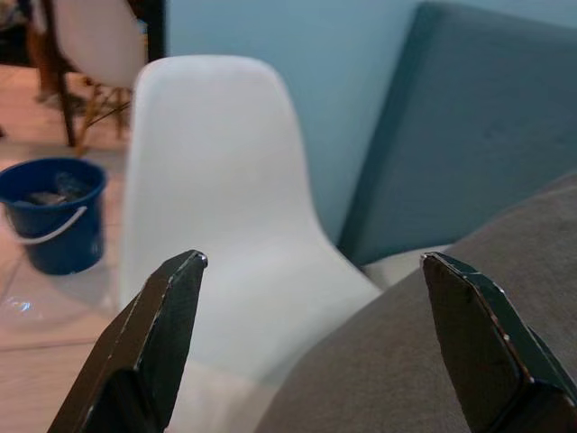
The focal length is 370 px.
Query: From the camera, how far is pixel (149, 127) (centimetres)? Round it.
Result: ~46 centimetres.
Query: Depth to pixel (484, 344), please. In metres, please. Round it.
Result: ~0.08 metres.
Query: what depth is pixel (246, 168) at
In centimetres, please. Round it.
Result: ~60 centimetres.
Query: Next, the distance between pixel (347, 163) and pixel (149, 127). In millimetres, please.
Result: ~438 millimetres.
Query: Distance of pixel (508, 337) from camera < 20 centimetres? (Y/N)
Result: Y.
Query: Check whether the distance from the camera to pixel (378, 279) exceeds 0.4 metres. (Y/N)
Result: Y.
